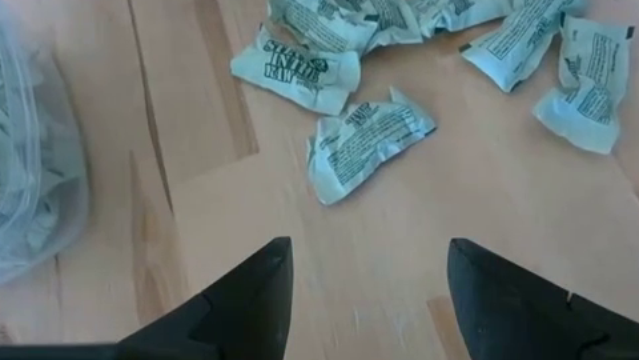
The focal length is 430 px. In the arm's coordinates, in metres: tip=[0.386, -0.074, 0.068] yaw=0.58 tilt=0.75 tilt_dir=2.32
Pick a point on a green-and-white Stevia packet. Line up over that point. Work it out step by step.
Green-and-white Stevia packet: pixel (575, 110)
Going straight down, the gripper lands at: (383, 291)
Error right in the image ≈ 0.075 m
Error up in the image ≈ 0.062 m
Image right, in the arm's axes = (cos(yaw), sin(yaw)) = (cos(0.58), sin(0.58)) = (0.836, 0.548)
Image up, in the arm's axes = (-sin(yaw), cos(yaw)) = (-0.548, 0.836)
Move = error right * image right + error up * image up = 0.075 * (0.836, 0.548) + 0.062 * (-0.548, 0.836) = (0.029, 0.093) m
Goal = tip + move = (0.386, -0.074) + (0.029, 0.093) = (0.415, 0.019) m
Length of the move = sqrt(0.029^2 + 0.093^2) = 0.097 m
Lined up to begin with (within 0.02 m)? 0.097 >= 0.02, so no
